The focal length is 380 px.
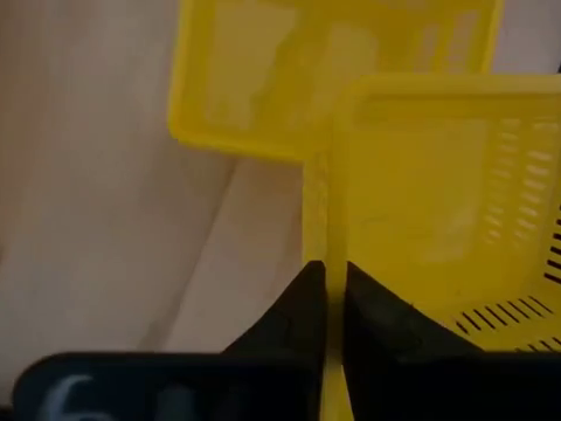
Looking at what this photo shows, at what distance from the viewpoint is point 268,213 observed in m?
0.230

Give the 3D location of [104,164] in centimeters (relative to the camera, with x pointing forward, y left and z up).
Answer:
(19.9, 9.0, 2.4)

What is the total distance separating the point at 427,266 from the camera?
0.573 feet

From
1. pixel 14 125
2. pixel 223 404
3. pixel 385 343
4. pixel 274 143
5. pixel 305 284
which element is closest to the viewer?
pixel 223 404

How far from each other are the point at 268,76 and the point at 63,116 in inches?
4.23

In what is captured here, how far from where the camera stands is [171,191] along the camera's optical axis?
0.211 metres

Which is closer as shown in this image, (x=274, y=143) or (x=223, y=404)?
(x=223, y=404)

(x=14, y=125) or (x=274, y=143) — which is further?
(x=14, y=125)

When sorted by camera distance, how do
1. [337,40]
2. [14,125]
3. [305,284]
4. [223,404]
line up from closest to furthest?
[223,404] → [305,284] → [14,125] → [337,40]

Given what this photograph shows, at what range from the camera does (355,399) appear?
0.079m

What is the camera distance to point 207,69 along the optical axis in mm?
206

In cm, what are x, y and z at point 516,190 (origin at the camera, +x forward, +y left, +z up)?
(17.5, -11.3, 1.0)

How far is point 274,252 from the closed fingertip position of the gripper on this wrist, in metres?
0.127

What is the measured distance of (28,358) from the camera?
198mm

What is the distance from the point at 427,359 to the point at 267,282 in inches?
7.29

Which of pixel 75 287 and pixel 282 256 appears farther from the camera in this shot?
pixel 282 256

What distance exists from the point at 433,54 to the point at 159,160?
0.183 m

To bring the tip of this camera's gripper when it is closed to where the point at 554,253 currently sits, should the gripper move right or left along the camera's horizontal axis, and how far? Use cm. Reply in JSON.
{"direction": "right", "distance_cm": 11.6}

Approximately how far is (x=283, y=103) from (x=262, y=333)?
0.178m

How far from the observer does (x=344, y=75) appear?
22.9 cm

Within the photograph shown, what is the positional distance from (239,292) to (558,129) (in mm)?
188

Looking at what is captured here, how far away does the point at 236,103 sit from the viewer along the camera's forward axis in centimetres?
21.3

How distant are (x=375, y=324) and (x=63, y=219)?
181 mm

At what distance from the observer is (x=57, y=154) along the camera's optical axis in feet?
0.627

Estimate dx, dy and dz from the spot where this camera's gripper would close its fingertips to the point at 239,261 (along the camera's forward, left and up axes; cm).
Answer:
(12.0, 4.0, -1.0)

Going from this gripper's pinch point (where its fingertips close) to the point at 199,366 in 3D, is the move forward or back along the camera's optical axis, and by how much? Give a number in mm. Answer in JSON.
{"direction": "back", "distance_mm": 75}

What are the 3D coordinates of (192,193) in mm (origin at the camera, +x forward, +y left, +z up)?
(214, 49, 9)
